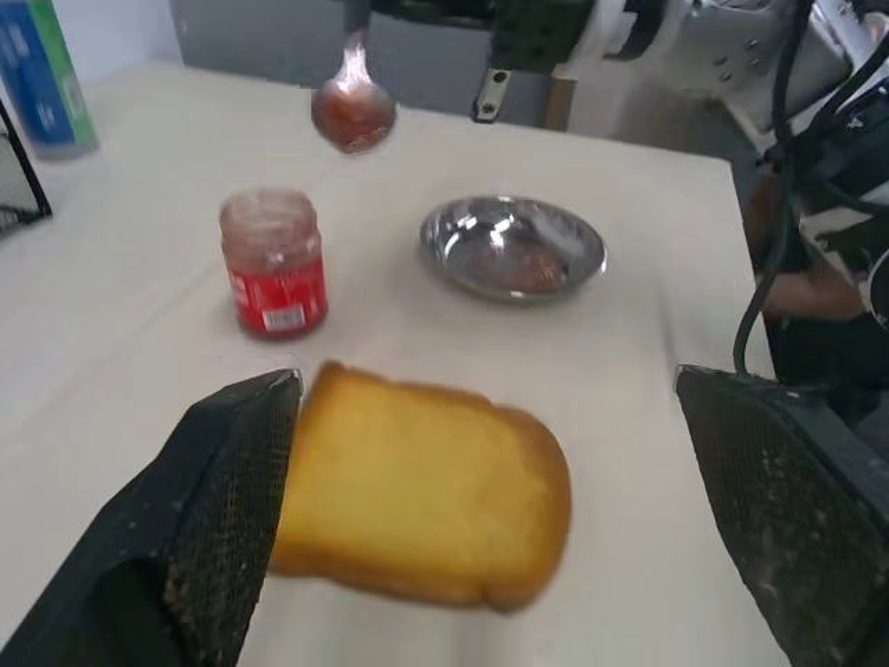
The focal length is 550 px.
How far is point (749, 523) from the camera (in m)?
0.078
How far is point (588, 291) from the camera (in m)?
0.426
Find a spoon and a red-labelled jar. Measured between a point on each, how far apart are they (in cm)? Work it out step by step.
Spoon: at (353, 111), depth ≈ 21.7 cm
Red-labelled jar: at (267, 223), depth ≈ 32.5 cm
Difference across the image ≈ 7.2 cm
Depth difference = 32.5 - 21.7 = 10.8 cm
Distance = √(difference across the image² + depth difference²) = √(7.2² + 10.8²) = 13.0 cm
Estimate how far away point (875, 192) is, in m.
0.245
